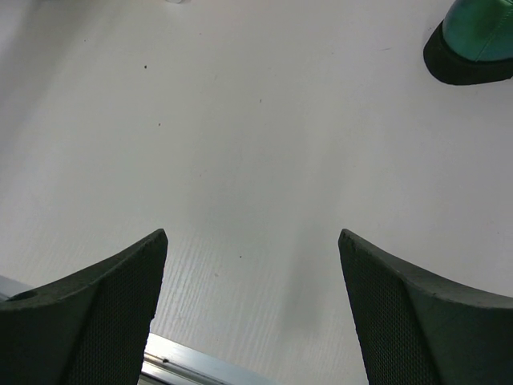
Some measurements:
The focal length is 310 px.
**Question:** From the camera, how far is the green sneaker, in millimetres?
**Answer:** 308

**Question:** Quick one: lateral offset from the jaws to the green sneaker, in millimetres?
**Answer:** 216 to the right

